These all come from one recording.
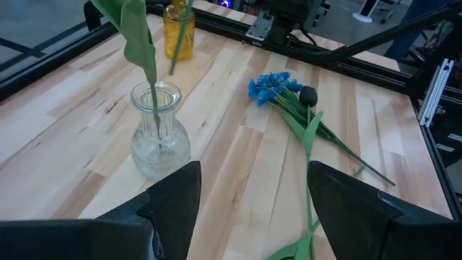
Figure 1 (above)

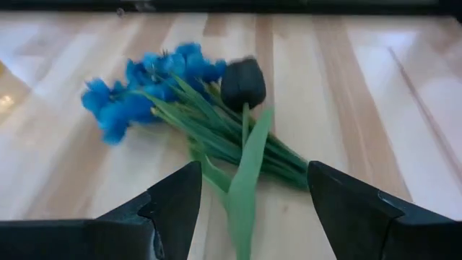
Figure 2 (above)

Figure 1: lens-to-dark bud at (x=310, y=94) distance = 17.8 inches.
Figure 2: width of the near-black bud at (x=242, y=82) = 1.4 inches.
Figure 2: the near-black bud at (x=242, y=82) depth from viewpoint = 7.0 inches.
